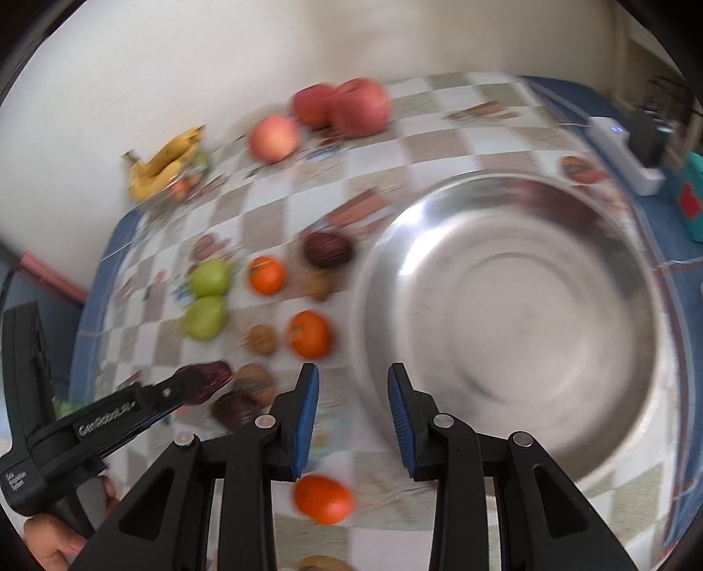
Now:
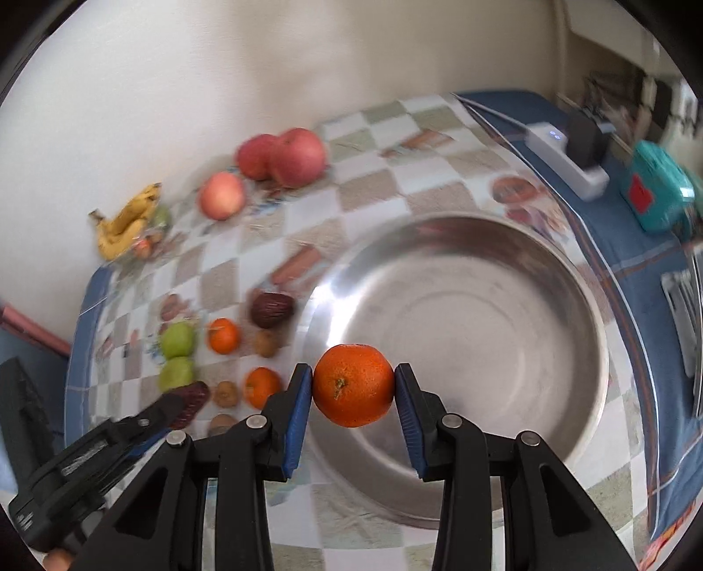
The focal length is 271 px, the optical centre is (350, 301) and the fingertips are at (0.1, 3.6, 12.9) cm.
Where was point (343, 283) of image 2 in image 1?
[415, 228]
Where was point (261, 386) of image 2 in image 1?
[309, 331]
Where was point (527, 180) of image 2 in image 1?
[591, 164]
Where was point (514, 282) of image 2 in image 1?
[583, 256]
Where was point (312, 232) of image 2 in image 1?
[375, 178]
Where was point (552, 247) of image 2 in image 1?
[621, 227]
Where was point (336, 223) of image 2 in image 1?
[401, 172]
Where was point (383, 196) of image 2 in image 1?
[451, 154]
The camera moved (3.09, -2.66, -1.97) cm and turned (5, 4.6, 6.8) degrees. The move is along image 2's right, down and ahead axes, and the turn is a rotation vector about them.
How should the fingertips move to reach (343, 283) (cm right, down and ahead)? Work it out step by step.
Same point in image 1: (415, 228)
Lens distortion: small
Without the rotation = (415, 228) rotated by (-5, -4.6, -6.8) degrees = (384, 248)
Shift in x = 384 - 343 = 41 px
Pixels from centre = 384 - 350 = 34 px
Depth = (focal length · move right - pixels from centre · move ahead) / shift = (271 · 3.09 - 34 · (-1.97)) / 41 = (837.39 - (-66.98)) / 41 = 904.37 / 41 = 22.1 cm
Right of the camera = (x - centre x) · depth / focal length = (343 - 350) · 22.1 / 271 = -0.6 cm
Down from the camera = (y - centre y) · depth / focal length = (283 - 301) · 22.1 / 271 = -1.5 cm
Offset = (right, down, depth) - fingertips = (-0.6, -1.5, 22.1) - (0.1, 3.6, 12.9) = (-0.7, -5.1, 9.2) cm
Between the fingers? no
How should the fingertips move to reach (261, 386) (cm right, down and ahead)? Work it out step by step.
Same point in image 1: (309, 331)
Lens distortion: too large to triangulate
Depth ≈ 19.2 cm
Right of the camera ≈ -6.8 cm
Down from the camera ≈ 6.5 cm
Offset = (right, down, depth) - fingertips = (-6.8, 6.5, 19.2) - (0.1, 3.6, 12.9) = (-6.9, 2.9, 6.3) cm
Between the fingers? no
